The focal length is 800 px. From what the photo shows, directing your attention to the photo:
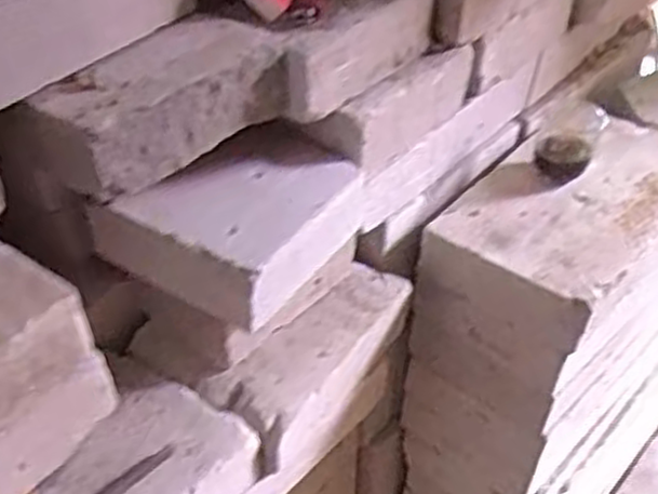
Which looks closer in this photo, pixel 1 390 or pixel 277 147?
pixel 1 390

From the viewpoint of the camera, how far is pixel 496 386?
3.205 feet

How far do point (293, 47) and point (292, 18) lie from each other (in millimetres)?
35

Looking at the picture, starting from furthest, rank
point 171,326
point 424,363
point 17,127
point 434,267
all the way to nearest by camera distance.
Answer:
point 424,363, point 434,267, point 171,326, point 17,127

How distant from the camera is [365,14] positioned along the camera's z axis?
2.499 feet

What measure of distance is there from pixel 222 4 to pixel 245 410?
386 millimetres

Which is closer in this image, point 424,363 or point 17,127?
point 17,127

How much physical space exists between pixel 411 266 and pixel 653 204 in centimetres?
26.6

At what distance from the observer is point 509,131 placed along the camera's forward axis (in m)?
1.016

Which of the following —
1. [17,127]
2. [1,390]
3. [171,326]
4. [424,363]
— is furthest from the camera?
[424,363]

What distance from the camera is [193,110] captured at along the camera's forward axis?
66.8 cm

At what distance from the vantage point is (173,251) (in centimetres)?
69.4

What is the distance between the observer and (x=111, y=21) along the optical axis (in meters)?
0.666

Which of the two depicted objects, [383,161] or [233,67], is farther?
[383,161]

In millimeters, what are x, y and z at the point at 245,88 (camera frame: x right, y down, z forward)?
(-74, -137, 696)

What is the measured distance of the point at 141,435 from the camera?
703 millimetres

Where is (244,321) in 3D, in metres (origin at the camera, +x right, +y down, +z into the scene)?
(-0.074, 0.065, 0.684)

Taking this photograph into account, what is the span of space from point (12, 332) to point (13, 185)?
0.710 feet

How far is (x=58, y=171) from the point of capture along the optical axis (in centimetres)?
64.7

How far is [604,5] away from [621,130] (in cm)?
14.9

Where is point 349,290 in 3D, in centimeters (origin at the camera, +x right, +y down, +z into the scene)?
(2.0, 4.7, 85.8)

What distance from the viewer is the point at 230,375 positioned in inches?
30.17

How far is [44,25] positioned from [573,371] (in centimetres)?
65.4
